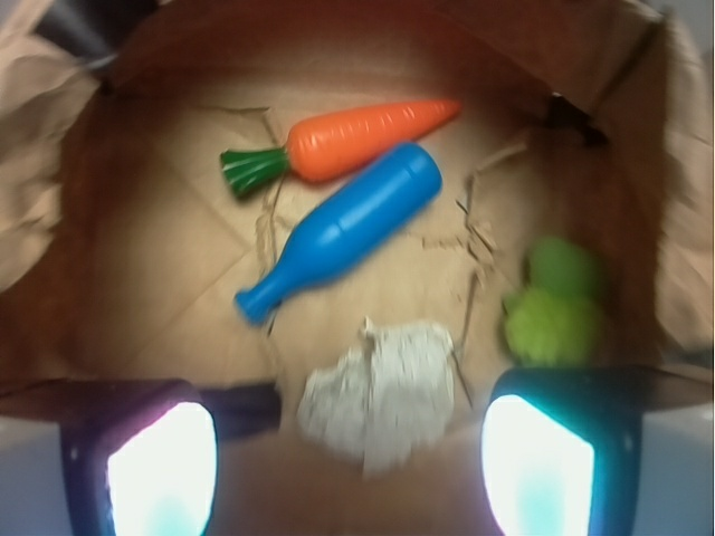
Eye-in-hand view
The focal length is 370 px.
### In the actual world, point 125,328 is how far from point 264,279? Answer in a sentence.
A straight line from point 125,328 to point 264,279 would be 3 inches long.

### Please identify which of point 19,212 and point 232,466 is nearest the camera. Answer in a sentence.
From the camera's viewpoint, the closer of point 19,212 and point 232,466 is point 19,212.

### Point 399,155 is how far from the camera? Answer in a sentence.
From where the picture was taken, point 399,155 is about 7 inches away.

### Camera-to-point 125,328 range? Answer in a sentence.
Point 125,328 is at a depth of 7 inches.

### Tell me the distance from the viewpoint to point 91,198. Answer in a sentence.
Looking through the camera, point 91,198 is about 7 inches away.

